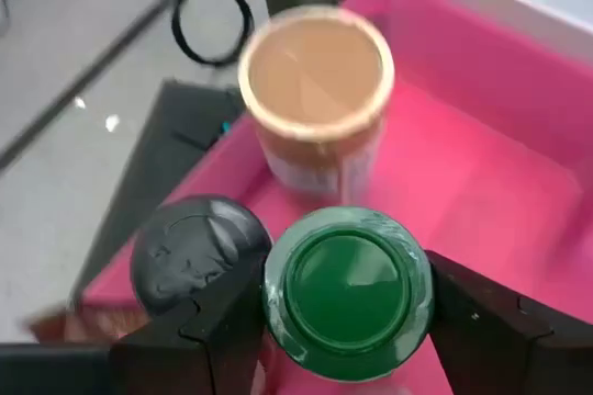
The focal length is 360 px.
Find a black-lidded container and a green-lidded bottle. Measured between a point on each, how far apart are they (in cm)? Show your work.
Black-lidded container: pixel (196, 247), depth ≈ 10.5 cm
Green-lidded bottle: pixel (347, 288), depth ≈ 8.1 cm
Offset across the image ≈ 4.2 cm
Depth offset = 10.5 - 8.1 = 2.4 cm
Straight-line distance = √(offset across the image² + depth offset²) = √(4.2² + 2.4²) = 4.8 cm
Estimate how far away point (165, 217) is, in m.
0.111
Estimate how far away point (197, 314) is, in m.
0.067
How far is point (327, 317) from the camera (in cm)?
8.0
